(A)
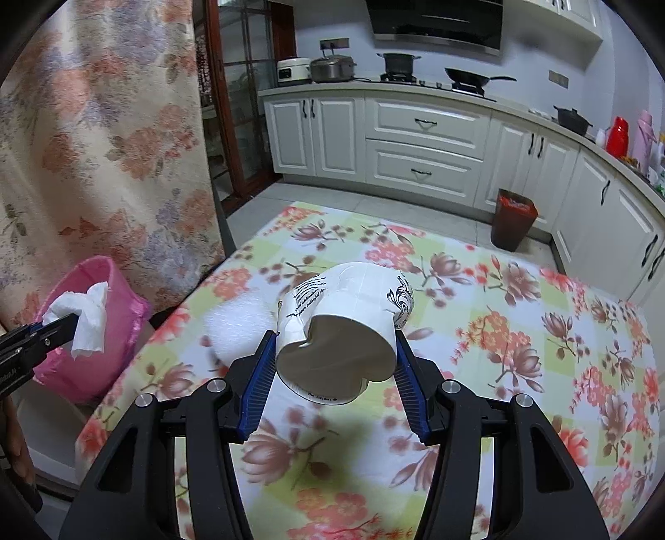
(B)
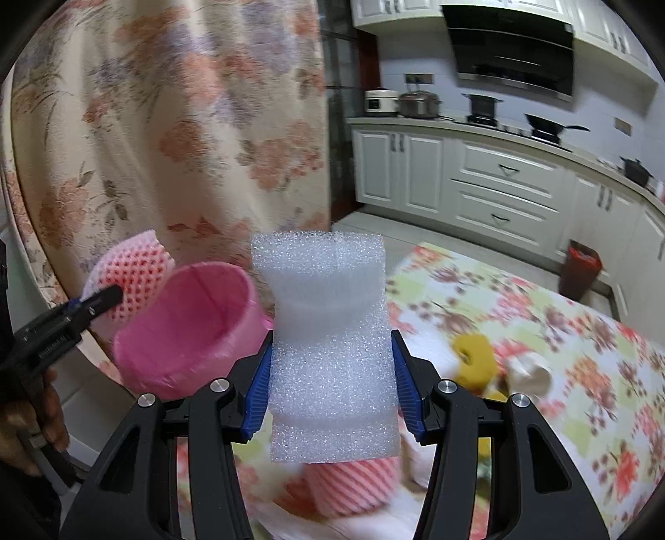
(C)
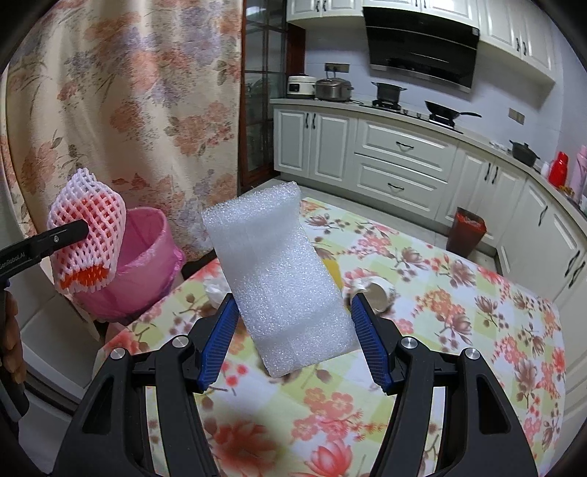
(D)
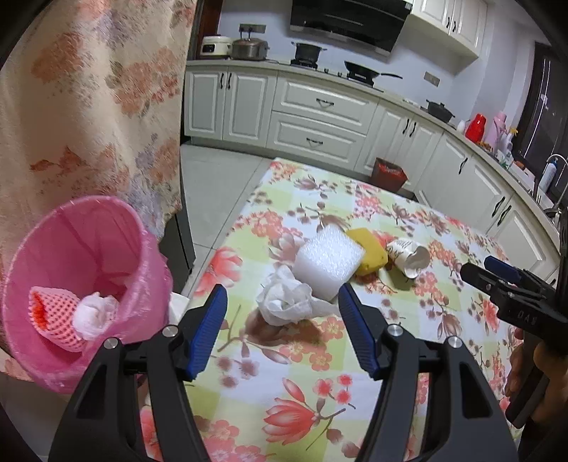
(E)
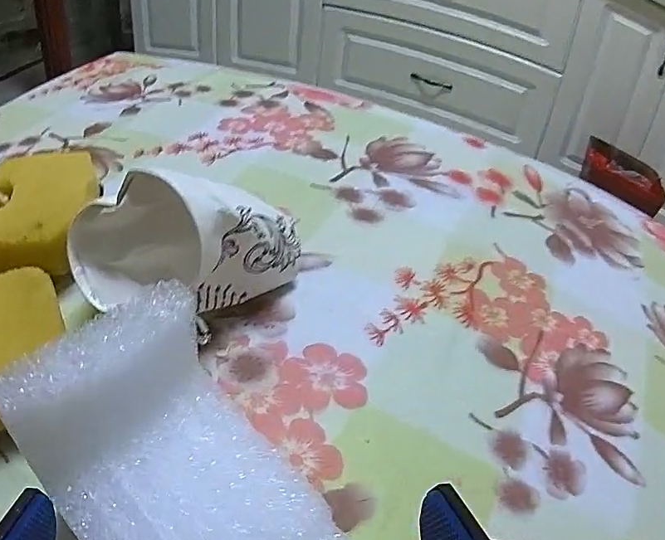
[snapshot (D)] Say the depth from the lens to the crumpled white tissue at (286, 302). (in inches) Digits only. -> 8
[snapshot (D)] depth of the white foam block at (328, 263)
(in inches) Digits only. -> 9
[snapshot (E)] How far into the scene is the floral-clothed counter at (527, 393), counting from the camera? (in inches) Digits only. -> 7
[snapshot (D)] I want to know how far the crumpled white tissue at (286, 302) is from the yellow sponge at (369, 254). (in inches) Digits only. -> 6
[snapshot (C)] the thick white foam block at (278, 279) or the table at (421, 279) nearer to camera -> thick white foam block
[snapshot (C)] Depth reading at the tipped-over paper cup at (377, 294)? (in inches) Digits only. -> 11
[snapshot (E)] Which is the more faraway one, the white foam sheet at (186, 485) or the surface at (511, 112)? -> surface at (511, 112)
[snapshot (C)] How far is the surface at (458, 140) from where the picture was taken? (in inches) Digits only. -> 42
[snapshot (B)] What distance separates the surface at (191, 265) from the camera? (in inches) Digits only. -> 15
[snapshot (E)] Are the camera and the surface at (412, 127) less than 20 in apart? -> yes
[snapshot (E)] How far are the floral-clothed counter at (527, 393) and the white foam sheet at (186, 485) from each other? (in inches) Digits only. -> 5
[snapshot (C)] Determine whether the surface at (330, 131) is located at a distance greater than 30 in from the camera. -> yes
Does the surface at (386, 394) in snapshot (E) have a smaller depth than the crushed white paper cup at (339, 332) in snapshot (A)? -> no
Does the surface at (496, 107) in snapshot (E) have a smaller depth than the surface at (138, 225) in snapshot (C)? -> no
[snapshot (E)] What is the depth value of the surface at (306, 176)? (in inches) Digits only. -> 11
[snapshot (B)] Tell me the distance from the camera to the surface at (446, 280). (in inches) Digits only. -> 16
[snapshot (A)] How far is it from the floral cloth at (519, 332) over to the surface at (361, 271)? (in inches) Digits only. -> 10
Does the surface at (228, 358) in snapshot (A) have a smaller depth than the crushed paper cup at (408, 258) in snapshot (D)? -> yes
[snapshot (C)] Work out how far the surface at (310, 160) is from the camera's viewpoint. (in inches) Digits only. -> 72
